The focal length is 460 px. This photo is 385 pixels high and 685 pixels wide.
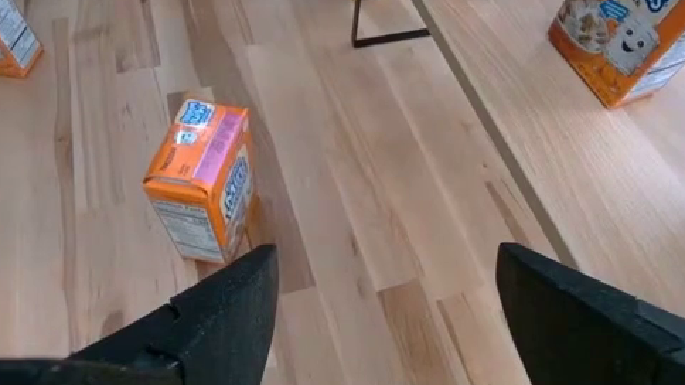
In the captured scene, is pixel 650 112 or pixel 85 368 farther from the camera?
pixel 650 112

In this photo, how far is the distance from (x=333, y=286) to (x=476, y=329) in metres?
0.12

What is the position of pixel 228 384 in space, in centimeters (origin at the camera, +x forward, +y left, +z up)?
(7.6, 1.9, -3.2)

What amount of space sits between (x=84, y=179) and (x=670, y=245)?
0.43m

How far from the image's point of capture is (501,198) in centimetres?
42.3

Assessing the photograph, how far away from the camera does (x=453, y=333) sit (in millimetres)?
358

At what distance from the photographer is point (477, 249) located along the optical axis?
39.6cm

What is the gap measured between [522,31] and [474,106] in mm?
76

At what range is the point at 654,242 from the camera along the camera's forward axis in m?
0.24

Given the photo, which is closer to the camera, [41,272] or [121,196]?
[41,272]

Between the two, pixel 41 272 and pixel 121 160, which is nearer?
pixel 41 272

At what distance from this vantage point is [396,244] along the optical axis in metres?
0.39

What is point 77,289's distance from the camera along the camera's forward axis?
0.35 metres

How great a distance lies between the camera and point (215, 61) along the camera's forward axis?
0.48 meters

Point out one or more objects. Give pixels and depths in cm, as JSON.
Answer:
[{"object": "orange box", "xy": [201, 180], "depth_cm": 26.9}]

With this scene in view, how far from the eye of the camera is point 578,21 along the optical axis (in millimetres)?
286

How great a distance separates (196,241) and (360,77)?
0.827ft

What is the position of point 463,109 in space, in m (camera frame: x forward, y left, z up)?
(0.473, -0.126, 0.086)
